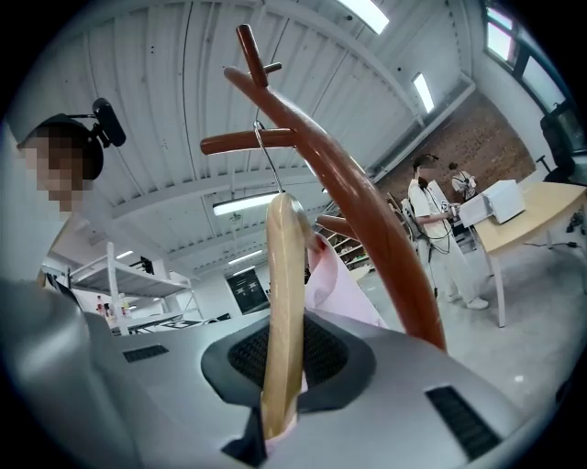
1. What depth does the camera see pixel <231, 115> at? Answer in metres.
around 1.06 metres
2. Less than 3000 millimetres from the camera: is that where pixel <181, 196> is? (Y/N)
Y
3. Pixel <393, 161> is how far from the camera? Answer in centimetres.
around 289 centimetres
